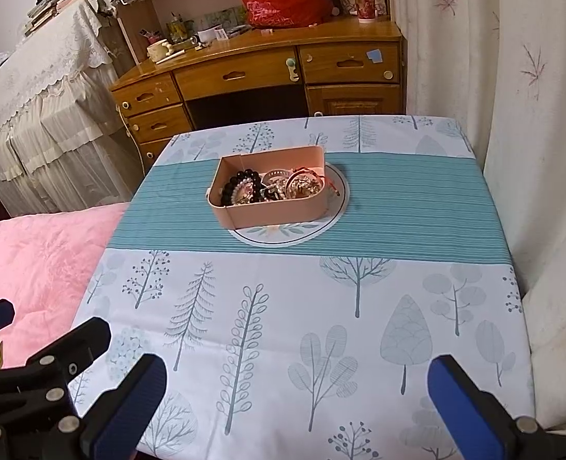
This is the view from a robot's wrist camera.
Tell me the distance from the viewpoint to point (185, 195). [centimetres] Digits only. 57.6
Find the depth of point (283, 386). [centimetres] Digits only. 31.6
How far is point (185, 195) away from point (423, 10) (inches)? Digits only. 25.5
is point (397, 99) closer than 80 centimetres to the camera No
